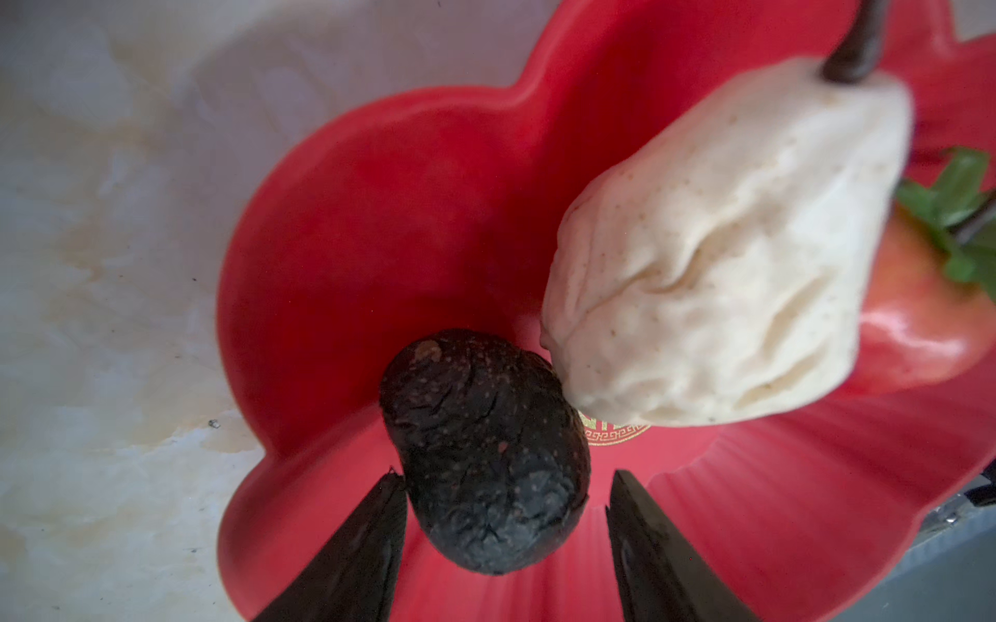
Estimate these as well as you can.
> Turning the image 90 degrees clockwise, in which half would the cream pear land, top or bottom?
Bottom.
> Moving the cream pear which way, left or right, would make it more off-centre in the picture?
Right.
